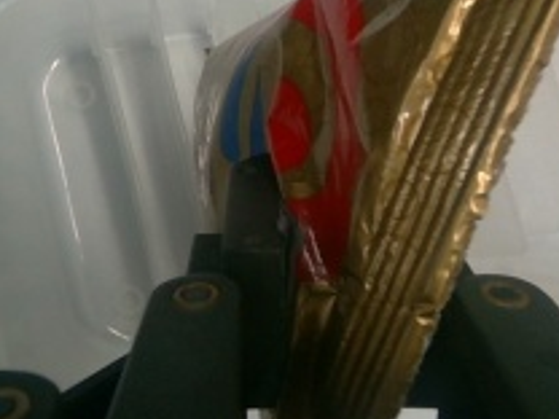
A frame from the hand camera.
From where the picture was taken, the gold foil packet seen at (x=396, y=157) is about 6 centimeters away.
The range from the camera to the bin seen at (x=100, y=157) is 24 centimeters.
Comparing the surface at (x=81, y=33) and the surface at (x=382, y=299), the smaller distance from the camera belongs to the surface at (x=382, y=299).
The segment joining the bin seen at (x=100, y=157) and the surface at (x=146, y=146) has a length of 2 centimeters.
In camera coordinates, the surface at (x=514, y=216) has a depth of 26 centimeters.
